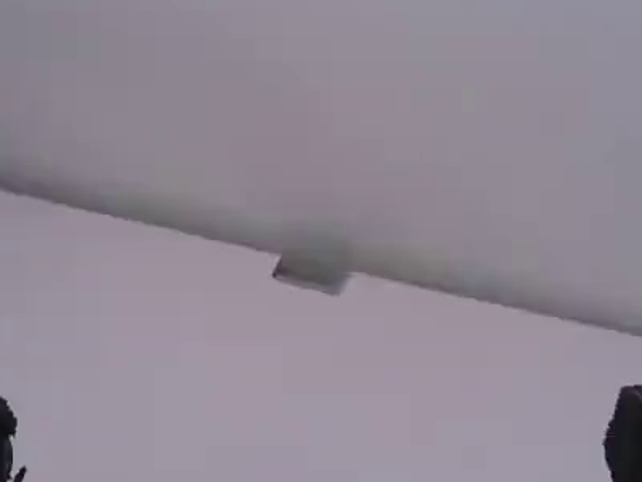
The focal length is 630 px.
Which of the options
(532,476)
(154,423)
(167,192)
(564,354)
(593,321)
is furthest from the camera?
(167,192)

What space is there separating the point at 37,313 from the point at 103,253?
0.084 m

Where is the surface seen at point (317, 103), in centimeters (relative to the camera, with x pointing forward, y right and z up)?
(50.1, -0.3, 11.1)

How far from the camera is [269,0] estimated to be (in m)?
0.458

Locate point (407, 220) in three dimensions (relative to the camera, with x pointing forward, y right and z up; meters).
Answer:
(0.546, 0.074, 0.019)

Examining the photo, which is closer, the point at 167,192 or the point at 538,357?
the point at 538,357

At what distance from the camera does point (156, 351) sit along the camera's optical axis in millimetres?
515

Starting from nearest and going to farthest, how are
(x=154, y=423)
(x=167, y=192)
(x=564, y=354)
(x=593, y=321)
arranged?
1. (x=154, y=423)
2. (x=564, y=354)
3. (x=593, y=321)
4. (x=167, y=192)

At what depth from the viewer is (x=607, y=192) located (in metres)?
0.467

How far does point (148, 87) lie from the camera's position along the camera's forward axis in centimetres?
55.0

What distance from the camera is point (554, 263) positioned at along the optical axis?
0.523 metres

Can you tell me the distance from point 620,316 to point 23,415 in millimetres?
482

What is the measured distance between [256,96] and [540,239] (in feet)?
0.853

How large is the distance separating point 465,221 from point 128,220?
35.9cm

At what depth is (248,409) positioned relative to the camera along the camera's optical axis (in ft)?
1.554

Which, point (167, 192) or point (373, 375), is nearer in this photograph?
point (373, 375)

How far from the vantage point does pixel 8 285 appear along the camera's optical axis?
57.3 centimetres

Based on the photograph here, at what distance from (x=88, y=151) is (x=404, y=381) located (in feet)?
1.263

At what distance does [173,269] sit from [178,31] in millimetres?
215

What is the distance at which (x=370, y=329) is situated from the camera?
0.527 meters

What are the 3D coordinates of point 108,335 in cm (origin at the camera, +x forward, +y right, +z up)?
(52.7, -17.8, -7.8)

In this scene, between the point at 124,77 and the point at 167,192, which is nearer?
the point at 124,77

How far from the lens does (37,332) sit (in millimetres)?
532
